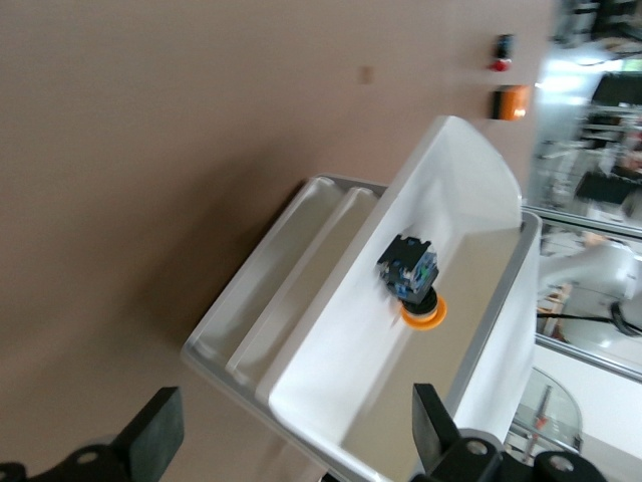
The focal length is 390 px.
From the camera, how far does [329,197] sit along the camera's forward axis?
0.499m

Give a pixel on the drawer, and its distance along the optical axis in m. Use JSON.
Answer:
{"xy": [471, 261], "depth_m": 0.379}

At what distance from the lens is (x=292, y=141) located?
473 mm

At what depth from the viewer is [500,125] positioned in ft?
3.456

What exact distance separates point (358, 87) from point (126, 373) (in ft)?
1.489

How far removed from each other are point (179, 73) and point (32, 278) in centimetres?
20.8

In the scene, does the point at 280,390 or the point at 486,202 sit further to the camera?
the point at 486,202

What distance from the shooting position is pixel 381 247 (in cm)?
28.7

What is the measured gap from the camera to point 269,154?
0.450 m

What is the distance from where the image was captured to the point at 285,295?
16.21 inches

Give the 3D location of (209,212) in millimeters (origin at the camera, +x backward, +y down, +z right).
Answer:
(-408, -35, -121)

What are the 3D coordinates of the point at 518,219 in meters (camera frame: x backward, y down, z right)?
(-0.359, -0.024, 0.180)

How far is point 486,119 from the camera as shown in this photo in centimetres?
95.9

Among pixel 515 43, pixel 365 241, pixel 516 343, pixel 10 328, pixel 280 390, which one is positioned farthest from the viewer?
pixel 515 43

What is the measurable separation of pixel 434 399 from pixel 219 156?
0.336m

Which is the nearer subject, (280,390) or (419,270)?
(280,390)

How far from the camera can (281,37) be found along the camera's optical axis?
16.59 inches

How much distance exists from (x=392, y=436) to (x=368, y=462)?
1.09 inches
